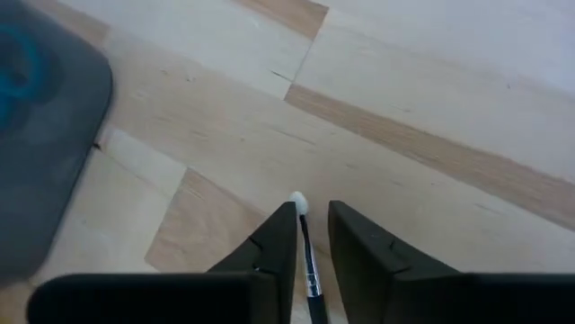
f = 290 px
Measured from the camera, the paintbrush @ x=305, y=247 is 4.5 in away.
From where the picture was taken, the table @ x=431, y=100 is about 4.4 in away.
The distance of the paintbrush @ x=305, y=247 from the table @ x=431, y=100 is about 3.0 in.
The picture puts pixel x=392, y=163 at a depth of 4.4 in.
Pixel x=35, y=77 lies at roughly 5.7 in from the camera.
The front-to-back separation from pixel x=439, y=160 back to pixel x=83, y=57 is 1.4 in.
